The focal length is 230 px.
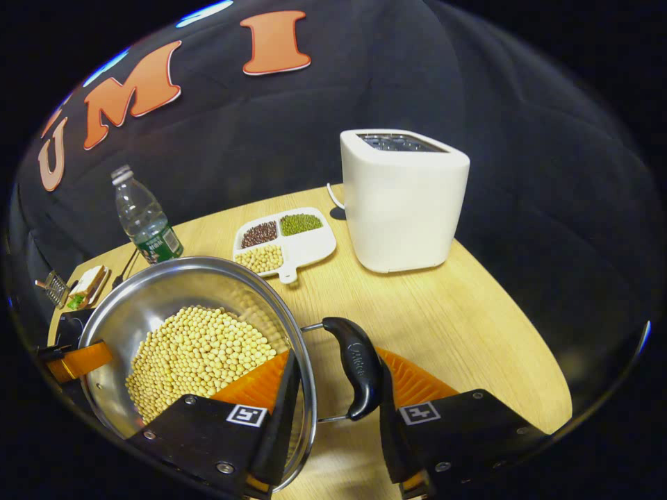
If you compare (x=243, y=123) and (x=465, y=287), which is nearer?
(x=465, y=287)

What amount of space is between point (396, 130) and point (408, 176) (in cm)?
22.2

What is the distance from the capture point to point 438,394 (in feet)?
0.234

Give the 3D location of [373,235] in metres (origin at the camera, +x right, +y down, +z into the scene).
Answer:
(0.041, -0.016, 0.223)

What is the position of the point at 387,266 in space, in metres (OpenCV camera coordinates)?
(0.060, 0.020, 0.242)

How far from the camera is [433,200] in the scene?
188 mm

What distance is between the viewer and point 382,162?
0.171 m

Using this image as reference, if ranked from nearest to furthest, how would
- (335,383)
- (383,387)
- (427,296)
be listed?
(383,387) → (335,383) → (427,296)

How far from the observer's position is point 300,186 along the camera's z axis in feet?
1.842

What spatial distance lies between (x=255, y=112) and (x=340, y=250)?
429mm

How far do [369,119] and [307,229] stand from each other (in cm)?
39.4

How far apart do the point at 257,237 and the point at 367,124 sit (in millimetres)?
427

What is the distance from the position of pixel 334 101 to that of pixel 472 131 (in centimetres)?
37.4

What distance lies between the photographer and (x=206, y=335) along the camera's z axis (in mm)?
181

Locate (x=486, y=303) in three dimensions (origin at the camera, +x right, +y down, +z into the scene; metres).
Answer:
(0.175, 0.068, 0.203)

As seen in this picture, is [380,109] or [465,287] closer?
[465,287]

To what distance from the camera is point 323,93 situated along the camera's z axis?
1.343ft

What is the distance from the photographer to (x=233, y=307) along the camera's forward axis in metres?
0.198

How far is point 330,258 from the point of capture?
299mm

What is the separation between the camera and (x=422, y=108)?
0.440 meters

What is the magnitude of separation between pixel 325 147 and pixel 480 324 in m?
0.530

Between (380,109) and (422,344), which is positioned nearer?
(422,344)

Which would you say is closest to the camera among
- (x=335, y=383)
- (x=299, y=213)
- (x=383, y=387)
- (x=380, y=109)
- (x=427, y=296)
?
(x=383, y=387)
